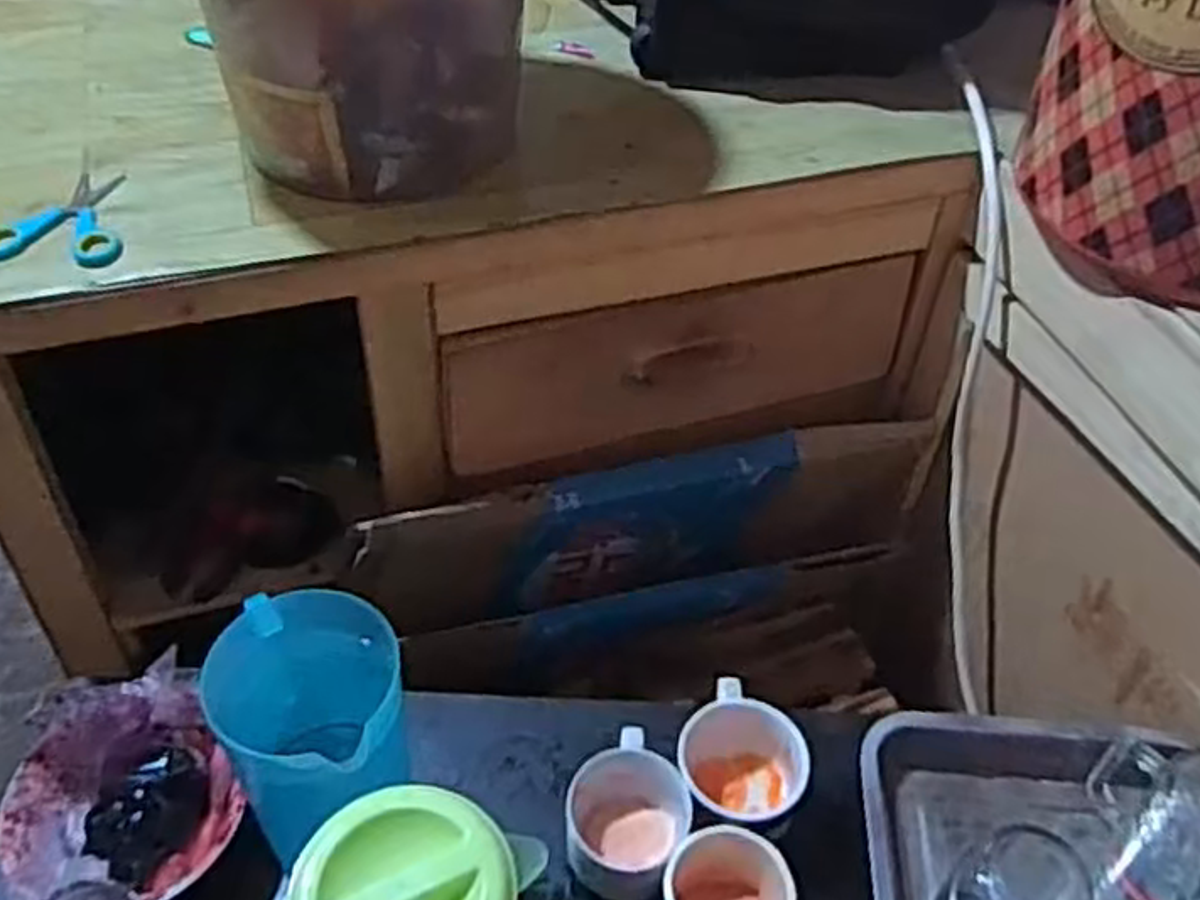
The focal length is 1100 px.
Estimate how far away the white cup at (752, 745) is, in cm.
75.5
